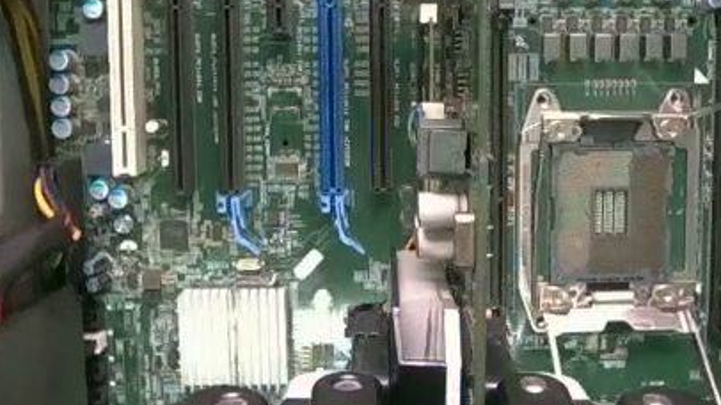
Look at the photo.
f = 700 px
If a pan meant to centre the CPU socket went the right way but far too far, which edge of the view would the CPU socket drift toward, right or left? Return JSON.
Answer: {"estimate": "left"}
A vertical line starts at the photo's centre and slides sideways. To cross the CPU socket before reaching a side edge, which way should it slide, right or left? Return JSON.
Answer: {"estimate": "right"}
